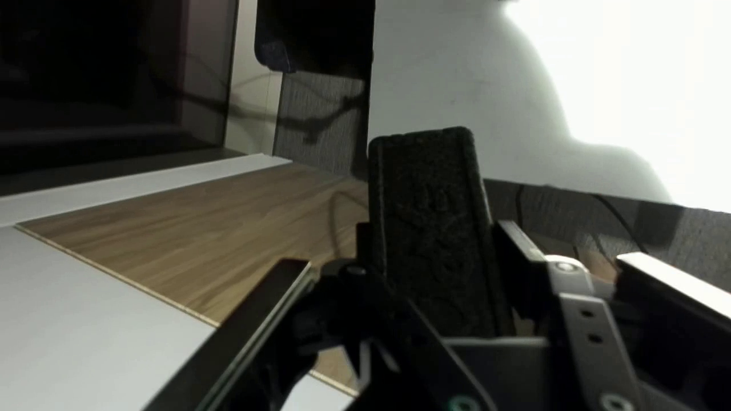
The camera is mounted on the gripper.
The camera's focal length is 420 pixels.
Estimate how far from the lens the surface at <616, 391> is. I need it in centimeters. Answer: 7.2
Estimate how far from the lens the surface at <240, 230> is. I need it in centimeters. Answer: 81.8
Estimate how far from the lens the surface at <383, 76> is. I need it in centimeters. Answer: 34.5
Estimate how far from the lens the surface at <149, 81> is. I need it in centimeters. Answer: 131.5
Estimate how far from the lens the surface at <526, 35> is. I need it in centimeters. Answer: 29.4
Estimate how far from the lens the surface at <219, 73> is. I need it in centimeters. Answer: 152.0
